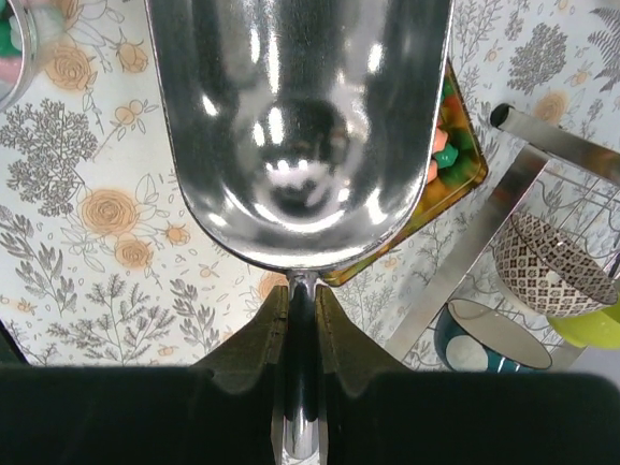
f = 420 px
<question>Which one is farther, camera-wise: the point at (304, 177) or the point at (18, 103)?</question>
<answer>the point at (18, 103)</answer>
<question>Which one is farther, camera-wise: the point at (210, 186) or the point at (172, 315)?</question>
<answer>the point at (172, 315)</answer>
<question>Which one is farther, camera-wise: the point at (346, 367) or the point at (582, 222)?</question>
<answer>the point at (582, 222)</answer>
<question>For this image, is the point at (341, 135) less than 230 mm away from the camera?</question>
<answer>yes</answer>
<question>Any idea how far the point at (18, 103) is from the point at (341, 135)?</question>
<answer>267 mm</answer>
